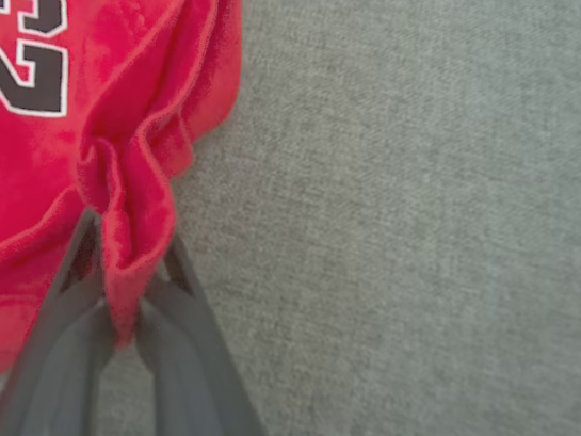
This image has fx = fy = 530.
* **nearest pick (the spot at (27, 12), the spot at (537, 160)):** The spot at (27, 12)
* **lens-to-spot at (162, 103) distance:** 3.7 inches
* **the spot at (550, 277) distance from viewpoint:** 4.5 inches
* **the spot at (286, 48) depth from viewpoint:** 4.7 inches
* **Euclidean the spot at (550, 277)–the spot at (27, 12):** 4.5 inches
